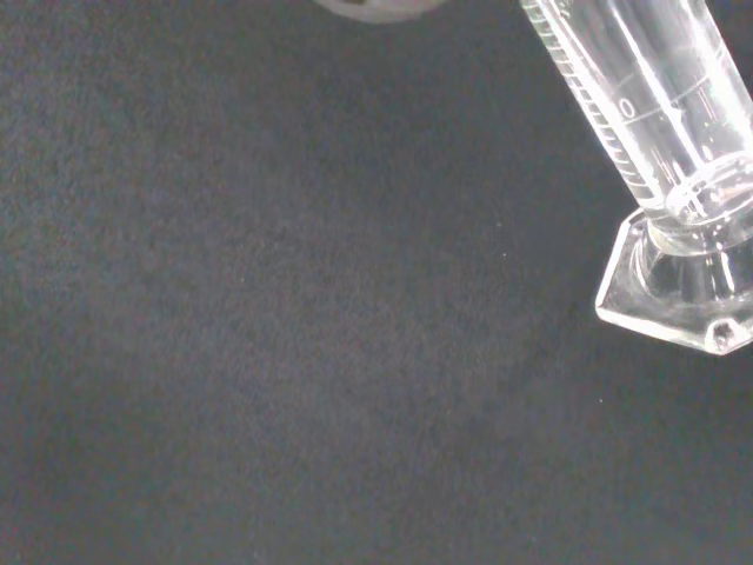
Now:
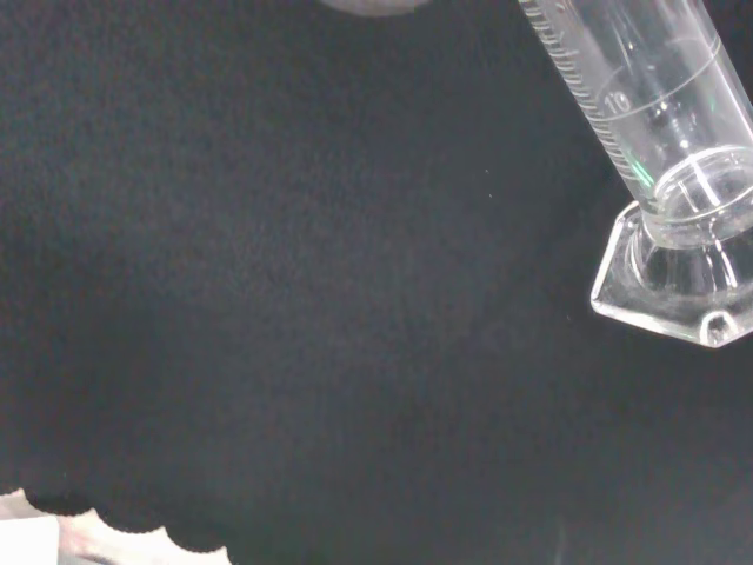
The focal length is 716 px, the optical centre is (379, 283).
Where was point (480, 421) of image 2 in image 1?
[496, 519]
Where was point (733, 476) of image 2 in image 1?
out of view
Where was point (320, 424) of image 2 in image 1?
[310, 513]
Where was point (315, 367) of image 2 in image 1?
[304, 446]
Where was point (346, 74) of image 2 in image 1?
[335, 118]
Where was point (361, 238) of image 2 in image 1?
[355, 299]
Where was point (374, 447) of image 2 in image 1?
[372, 544]
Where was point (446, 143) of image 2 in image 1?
[448, 194]
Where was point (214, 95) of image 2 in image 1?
[192, 138]
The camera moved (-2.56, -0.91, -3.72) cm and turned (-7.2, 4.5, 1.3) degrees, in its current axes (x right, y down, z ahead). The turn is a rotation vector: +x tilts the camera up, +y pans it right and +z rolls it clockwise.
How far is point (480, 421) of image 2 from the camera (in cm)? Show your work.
Match in image 1: (496, 519)
Lens distortion: small
Without the rotation = (496, 519) rotated by (7.2, -4.5, -1.3) degrees = (440, 419)
Shift in x = 440 - 480 = -40 px
Pixels from centre = 440 - 379 = 61 px
Depth = (focal length * move right - pixels from centre * move ahead) / shift = (716 * (-2.56) - 61 * (-3.72)) / (-40) = (-1832.96 - (-226.92)) / (-40) = -1606.04 / (-40) = 40.2 cm
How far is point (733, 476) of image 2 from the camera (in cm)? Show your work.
Match in image 1: out of view, so can't triangulate
Depth ≈ 45.5 cm
